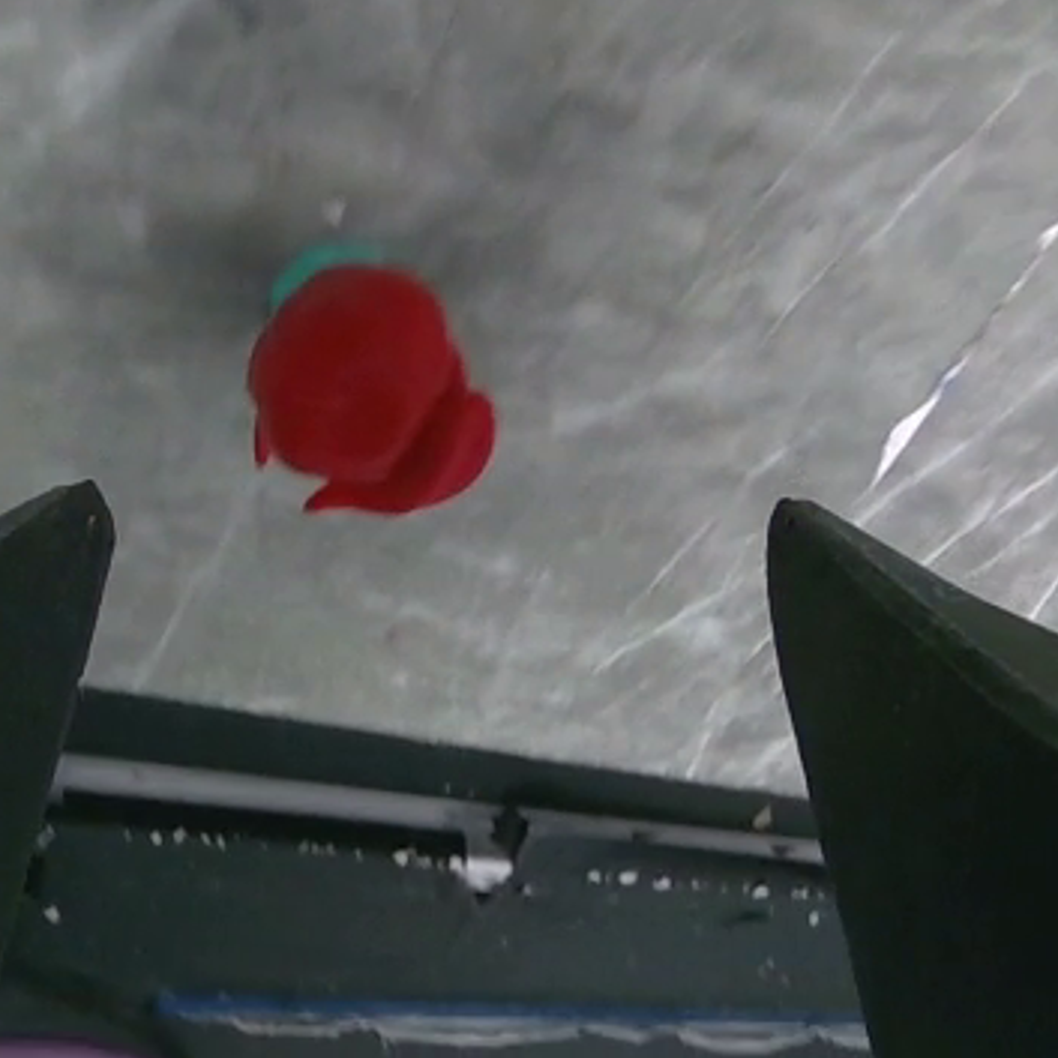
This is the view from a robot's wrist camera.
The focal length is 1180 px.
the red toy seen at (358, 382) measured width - 35 mm.
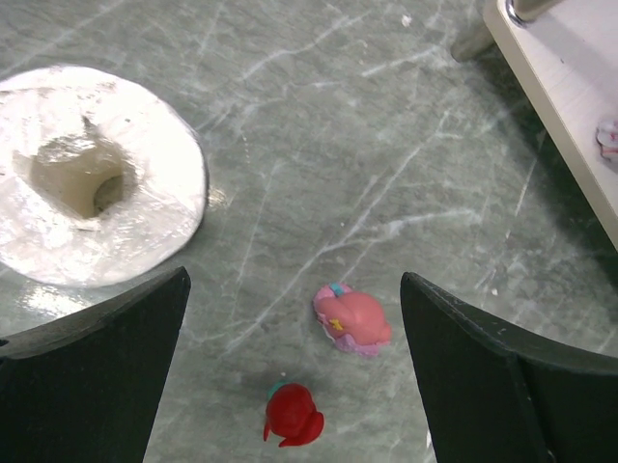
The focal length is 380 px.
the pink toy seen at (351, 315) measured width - 42 mm.
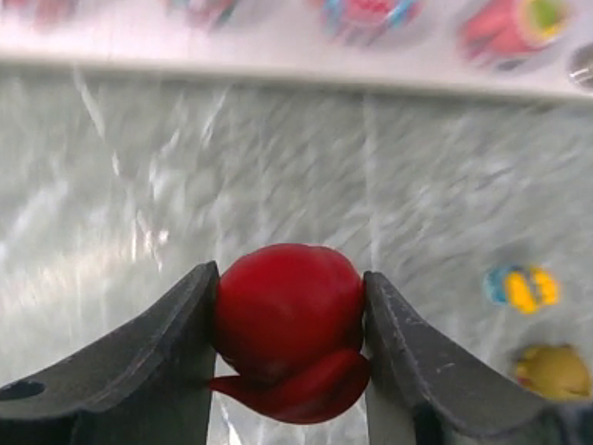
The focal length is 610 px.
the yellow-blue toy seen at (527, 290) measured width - 29 mm.
